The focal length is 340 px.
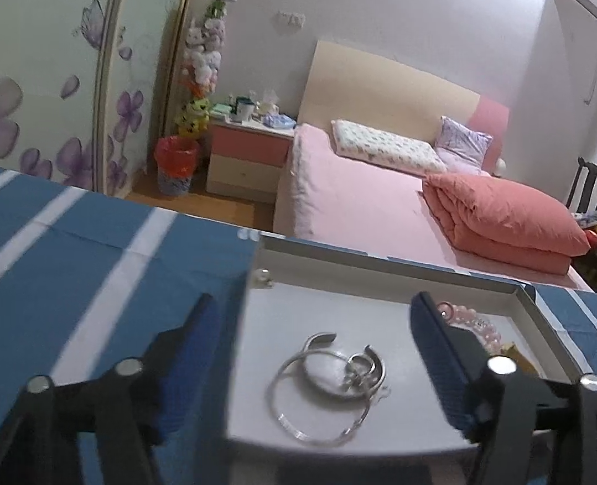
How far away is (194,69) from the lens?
1.71 m

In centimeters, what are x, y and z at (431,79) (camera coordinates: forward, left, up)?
(188.4, -85.4, 104.0)

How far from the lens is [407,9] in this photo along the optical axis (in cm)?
169.0

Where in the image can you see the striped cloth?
(13, 262)

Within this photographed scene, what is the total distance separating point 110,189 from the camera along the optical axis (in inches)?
59.43

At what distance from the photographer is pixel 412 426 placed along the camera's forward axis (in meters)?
0.21

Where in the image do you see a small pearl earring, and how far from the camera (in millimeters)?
[264, 279], 313 millimeters

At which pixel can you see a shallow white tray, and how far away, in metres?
(535, 329), 0.313 metres

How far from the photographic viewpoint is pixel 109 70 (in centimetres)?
111.0

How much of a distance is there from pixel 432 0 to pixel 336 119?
3.466ft

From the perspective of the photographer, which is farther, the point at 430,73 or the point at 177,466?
the point at 430,73

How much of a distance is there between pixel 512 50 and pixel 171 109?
241.1cm

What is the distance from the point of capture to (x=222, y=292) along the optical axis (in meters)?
0.29

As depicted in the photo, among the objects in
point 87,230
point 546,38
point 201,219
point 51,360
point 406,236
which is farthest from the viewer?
point 546,38

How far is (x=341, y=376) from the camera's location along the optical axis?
0.24 m

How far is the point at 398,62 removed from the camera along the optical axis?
73.77 inches

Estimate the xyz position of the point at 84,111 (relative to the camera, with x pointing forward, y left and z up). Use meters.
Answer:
(1.096, 0.873, 0.503)

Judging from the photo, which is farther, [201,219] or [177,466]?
[201,219]

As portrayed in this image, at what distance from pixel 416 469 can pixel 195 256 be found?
0.883 feet

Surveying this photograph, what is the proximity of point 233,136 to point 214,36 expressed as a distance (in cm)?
60.3
